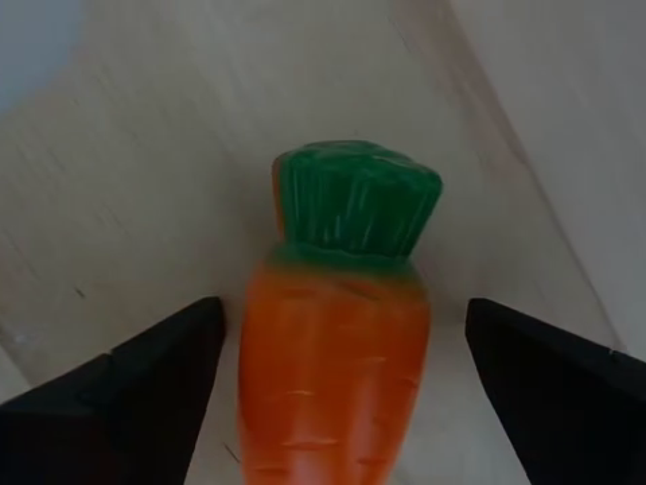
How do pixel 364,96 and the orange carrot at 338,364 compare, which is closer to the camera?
orange carrot at 338,364
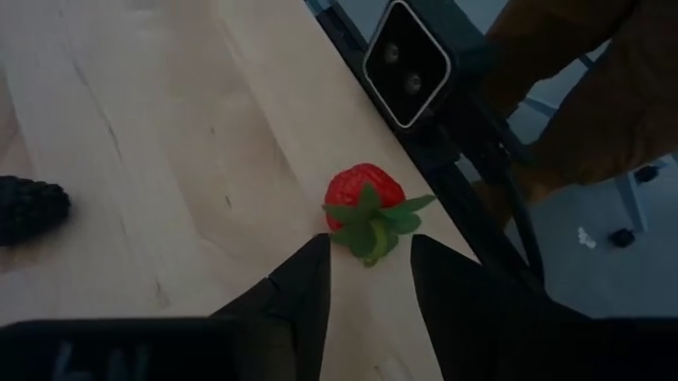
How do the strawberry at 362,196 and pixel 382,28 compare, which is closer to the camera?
strawberry at 362,196
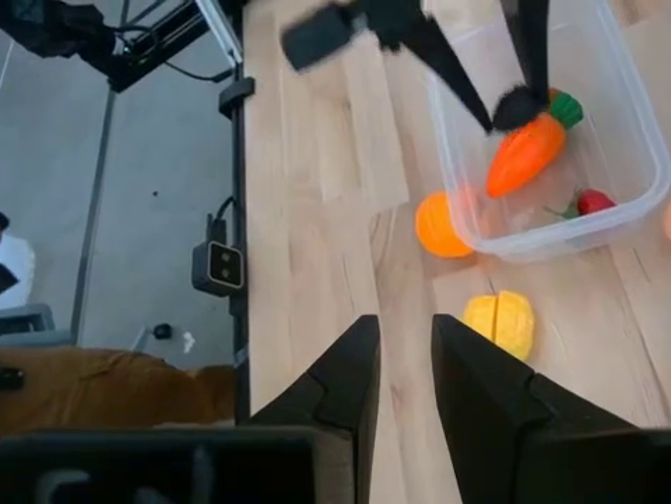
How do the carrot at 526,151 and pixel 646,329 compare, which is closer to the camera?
pixel 646,329
